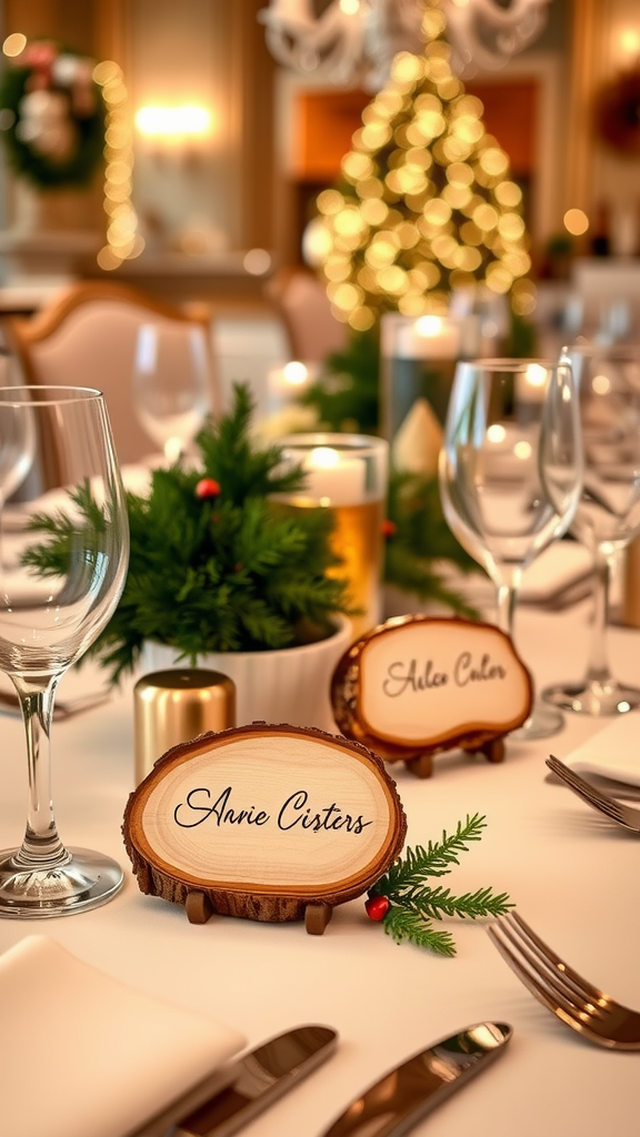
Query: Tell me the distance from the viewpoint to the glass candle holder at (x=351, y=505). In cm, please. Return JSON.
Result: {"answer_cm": 110.4}
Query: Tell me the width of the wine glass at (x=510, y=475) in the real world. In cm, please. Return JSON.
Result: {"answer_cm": 7.0}
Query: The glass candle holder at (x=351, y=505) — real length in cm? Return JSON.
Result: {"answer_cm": 10.8}
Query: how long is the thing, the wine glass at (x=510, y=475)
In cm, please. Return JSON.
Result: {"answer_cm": 19.5}
